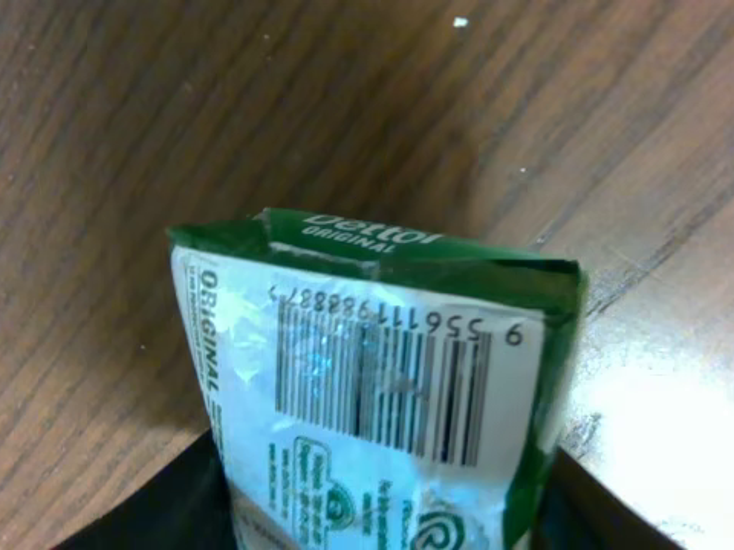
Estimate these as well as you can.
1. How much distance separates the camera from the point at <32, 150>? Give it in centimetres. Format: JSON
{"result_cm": 8.9}
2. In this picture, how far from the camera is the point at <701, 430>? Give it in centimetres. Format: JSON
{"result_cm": 9.3}
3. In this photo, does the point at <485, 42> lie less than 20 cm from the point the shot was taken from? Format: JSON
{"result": true}
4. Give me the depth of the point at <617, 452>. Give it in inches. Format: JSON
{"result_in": 3.8}
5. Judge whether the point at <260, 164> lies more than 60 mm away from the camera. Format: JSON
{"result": true}
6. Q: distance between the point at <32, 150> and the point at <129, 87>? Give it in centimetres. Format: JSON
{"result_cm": 2.2}
